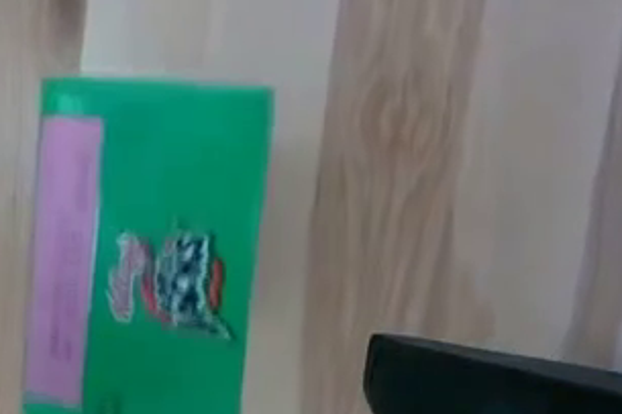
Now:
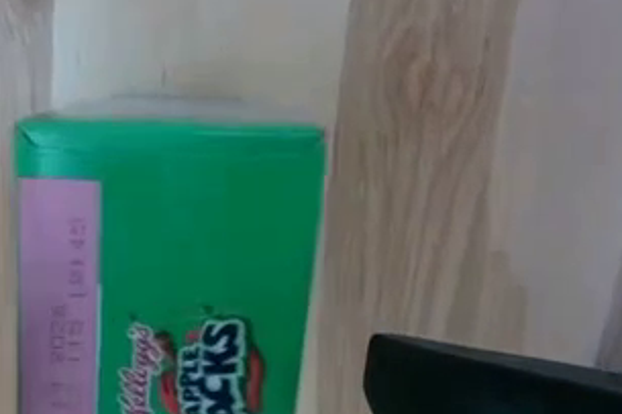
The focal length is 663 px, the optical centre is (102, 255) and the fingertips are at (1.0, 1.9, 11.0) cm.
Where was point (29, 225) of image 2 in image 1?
[46, 159]
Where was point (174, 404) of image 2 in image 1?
[151, 299]
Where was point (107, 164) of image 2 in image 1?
[109, 109]
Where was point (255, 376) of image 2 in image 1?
[216, 277]
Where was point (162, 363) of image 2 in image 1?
[144, 265]
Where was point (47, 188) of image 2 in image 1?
[62, 124]
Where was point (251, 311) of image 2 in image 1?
[215, 227]
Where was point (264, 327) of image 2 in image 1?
[224, 239]
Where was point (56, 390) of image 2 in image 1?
[58, 290]
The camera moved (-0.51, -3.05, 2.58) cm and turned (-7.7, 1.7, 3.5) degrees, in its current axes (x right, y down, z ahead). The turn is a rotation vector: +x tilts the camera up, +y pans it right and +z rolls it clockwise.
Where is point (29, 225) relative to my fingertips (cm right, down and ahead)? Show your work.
Match in image 1: (46, 159)
Lens distortion: small
Corrected for the turn = (46, 159) rotated by (7.7, -1.7, -3.5) degrees = (15, 70)
Shift in y = 70 − 225 = -155 px
Pixels from centre = 70 − 255 = -185 px
Depth = (focal length × move down − pixels from centre × move ahead) / shift = (663 × (-3.05) − (-185) × 2.58) / (-155) = (-2022.15 − (-477.3)) / (-155) = -1544.85 / (-155) = 10.0 cm
Right of the camera = (x − centre x) × depth / focal length = (29 − 102) × 10.0 / 663 = -1.1 cm
Down from the camera = (y − centre y) × depth / focal length = (225 − 255) × 10.0 / 663 = -0.5 cm
From the fingertips = (right, down, depth) − fingertips = (-1.1, -0.5, 10.0) − (1.0, 1.9, 11.0) = (-2.1, -2.4, -1.0) cm
Between the fingers? no
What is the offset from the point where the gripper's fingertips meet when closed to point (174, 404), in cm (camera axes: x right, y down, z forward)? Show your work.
Match in image 1: (151, 299)
Lens distortion: small
Corrected for the turn = (151, 299) rotated by (7.7, -1.7, -3.5) degrees = (131, 207)
Shift in y = 207 − 404 = -197 px
Pixels from centre = 207 − 255 = -48 px
Depth = (focal length × move down − pixels from centre × move ahead) / shift = (663 × (-3.05) − (-48) × 2.58) / (-197) = (-2022.15 − (-123.84)) / (-197) = -1898.31 / (-197) = 9.6 cm
Right of the camera = (x − centre x) × depth / focal length = (174 − 102) × 9.6 / 663 = 1.0 cm
Down from the camera = (y − centre y) × depth / focal length = (404 − 255) × 9.6 / 663 = 2.2 cm
From the fingertips = (right, down, depth) − fingertips = (1.0, 2.2, 9.6) − (1.0, 1.9, 11.0) = (0.0, 0.3, -1.4) cm
Between the fingers? yes
